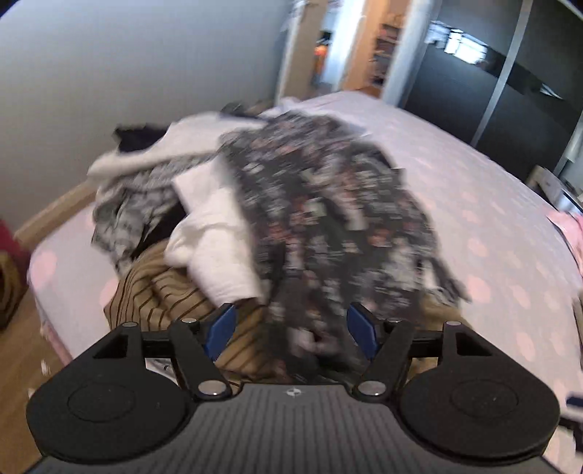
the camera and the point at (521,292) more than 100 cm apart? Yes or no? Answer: No
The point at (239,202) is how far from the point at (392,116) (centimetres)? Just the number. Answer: 123.5
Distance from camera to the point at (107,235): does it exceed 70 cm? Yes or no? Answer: No
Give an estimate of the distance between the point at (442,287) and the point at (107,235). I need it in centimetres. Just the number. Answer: 52.7
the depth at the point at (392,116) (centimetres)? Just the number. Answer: 119.1
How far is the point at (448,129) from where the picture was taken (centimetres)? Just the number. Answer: 191.4
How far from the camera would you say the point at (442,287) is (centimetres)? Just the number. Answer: 40.6
